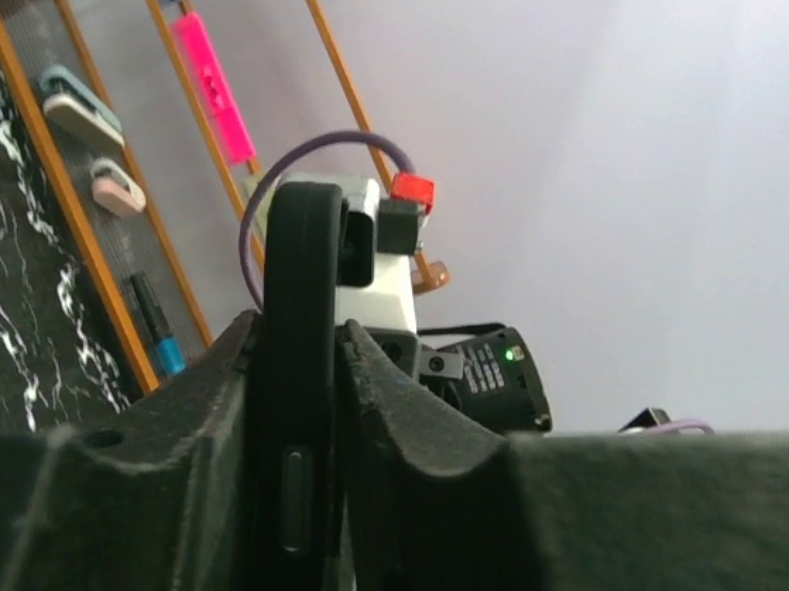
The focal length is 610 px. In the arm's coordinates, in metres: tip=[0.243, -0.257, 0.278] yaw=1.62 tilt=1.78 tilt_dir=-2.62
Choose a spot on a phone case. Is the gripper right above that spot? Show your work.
Phone case: pixel (301, 254)
Spot straight below the gripper: left of the picture
Error right in the picture ≈ -0.030 m, ignoring height (the point only appears right of the landing spot because of the viewpoint)
Error up in the picture ≈ -0.034 m
Picture right, in the arm's axes = (cos(yaw), sin(yaw)) = (cos(1.62), sin(1.62)) = (-0.049, 0.999)
Picture up, in the arm's axes = (-sin(yaw), cos(yaw)) = (-0.999, -0.049)
Move = error right × picture right + error up × picture up = -0.030 × (-0.049, 0.999) + (-0.034) × (-0.999, -0.049) = (0.035, -0.028) m
Goal = tip + move = (0.243, -0.257) + (0.035, -0.028) = (0.278, -0.285) m
Length of the move = √(0.035² + (-0.028)²) = 0.045 m
Lined up (within 0.02 m)? 0.045 ≥ 0.02, so no
